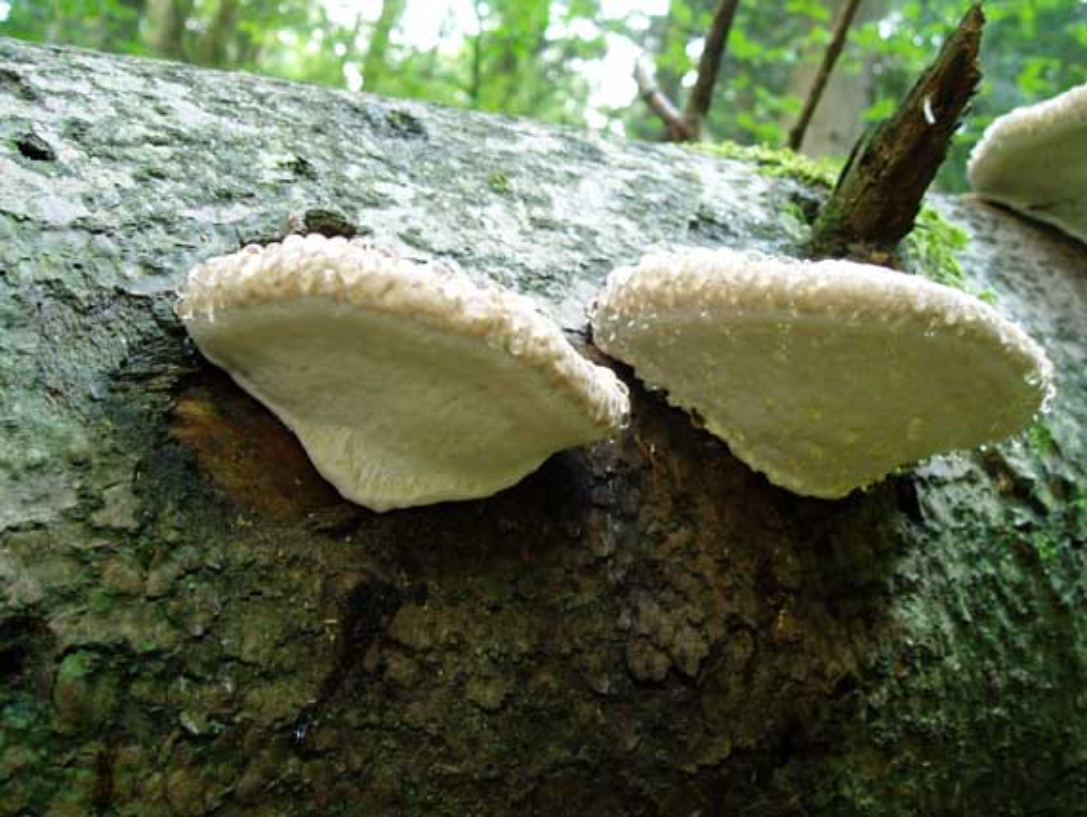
Work out how long the mushroom attached to log @ x=822, y=361 is. (in cm) Answer: 14.0 centimeters
i need the depth for the mushroom attached to log @ x=822, y=361
(in cm) Answer: 36.5 centimeters
